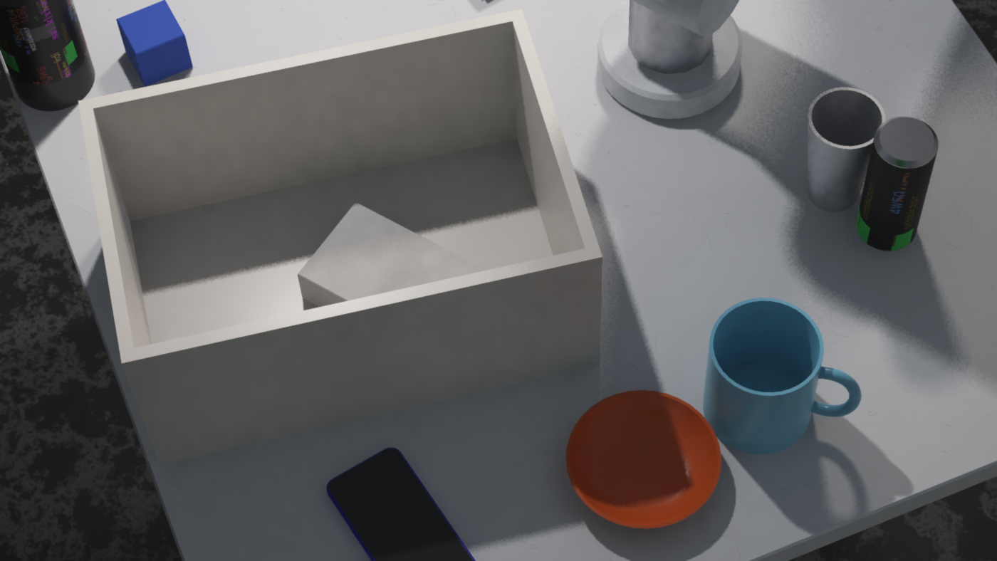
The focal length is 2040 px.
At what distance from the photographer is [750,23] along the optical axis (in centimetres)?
193.2

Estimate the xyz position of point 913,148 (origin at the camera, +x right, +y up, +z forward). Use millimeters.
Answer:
(343, 109, 1685)

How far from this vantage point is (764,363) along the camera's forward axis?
1729 mm

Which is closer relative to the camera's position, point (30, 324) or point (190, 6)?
point (190, 6)

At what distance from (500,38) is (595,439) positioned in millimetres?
351

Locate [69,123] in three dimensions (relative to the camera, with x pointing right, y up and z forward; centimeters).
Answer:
(-39.9, 14.6, 189.3)

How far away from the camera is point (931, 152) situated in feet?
5.522

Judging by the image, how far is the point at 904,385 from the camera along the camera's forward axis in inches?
67.66

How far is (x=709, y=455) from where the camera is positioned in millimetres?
1669

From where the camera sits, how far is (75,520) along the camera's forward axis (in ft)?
8.811

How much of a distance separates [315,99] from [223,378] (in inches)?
10.94

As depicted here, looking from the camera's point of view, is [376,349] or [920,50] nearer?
[376,349]

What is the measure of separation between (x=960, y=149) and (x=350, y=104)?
1.817 ft

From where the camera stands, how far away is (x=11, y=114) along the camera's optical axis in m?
3.049

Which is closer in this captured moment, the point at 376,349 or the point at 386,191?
the point at 376,349

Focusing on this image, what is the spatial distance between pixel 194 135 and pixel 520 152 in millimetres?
302

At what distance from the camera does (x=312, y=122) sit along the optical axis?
1.774m
